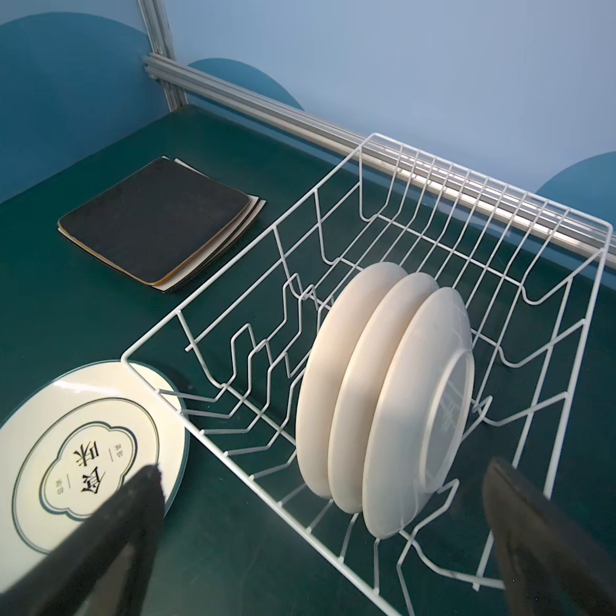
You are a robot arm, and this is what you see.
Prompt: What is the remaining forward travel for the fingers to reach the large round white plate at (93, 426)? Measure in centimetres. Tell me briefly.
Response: Looks like 20.3 centimeters.

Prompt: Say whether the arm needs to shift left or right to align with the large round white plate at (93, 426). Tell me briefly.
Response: Left!

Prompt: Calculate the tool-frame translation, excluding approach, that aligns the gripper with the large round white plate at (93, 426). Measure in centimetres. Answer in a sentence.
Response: It's 23.5 centimeters left and 20.6 centimeters down in the gripper's frame.

